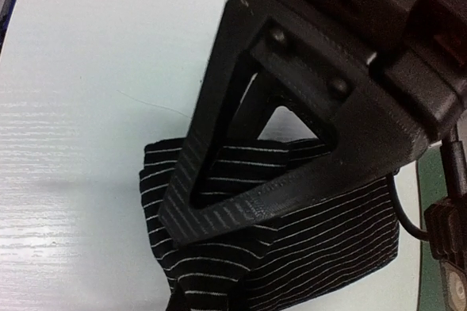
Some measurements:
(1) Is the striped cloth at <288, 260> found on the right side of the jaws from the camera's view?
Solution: yes
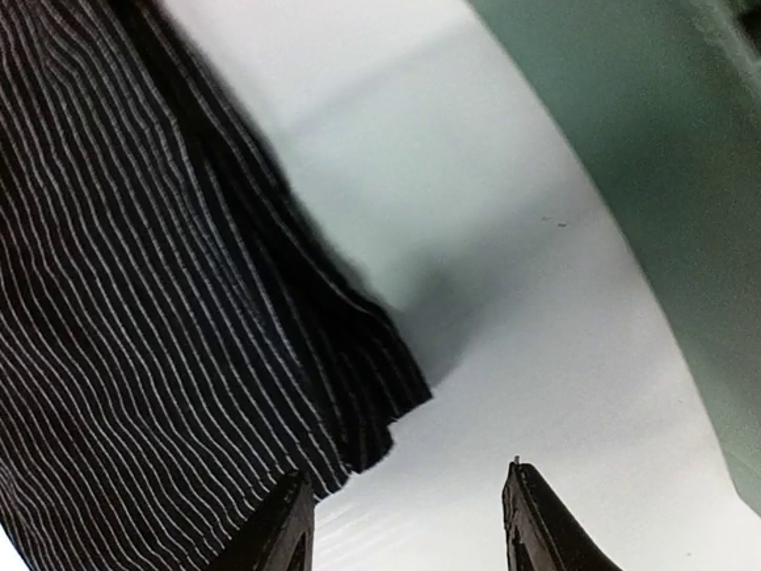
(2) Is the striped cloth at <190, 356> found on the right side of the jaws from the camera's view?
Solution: no
